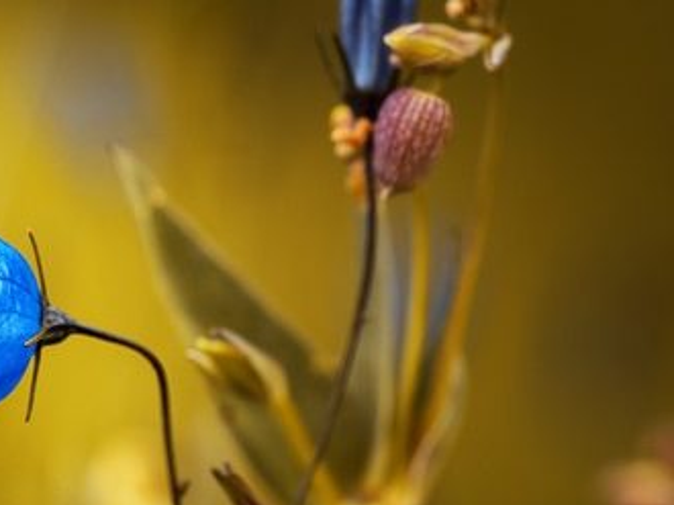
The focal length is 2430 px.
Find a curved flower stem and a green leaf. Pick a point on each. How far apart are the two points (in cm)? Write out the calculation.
Curved flower stem: pixel (176, 497), depth ≈ 16.3 cm
Green leaf: pixel (250, 319), depth ≈ 18.3 cm
Gap in the image plane ≈ 1.4 cm
Depth gap = 18.3 − 16.3 = 2.0 cm
Straight-line distance = √(gap in the image plane² + depth gap²) = √(1.4² + 2.0²) = 2.4 cm
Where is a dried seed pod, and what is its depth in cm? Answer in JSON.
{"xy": [409, 138], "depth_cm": 16.1}
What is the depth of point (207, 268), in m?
0.180
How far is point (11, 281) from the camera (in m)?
0.162
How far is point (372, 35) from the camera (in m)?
0.166
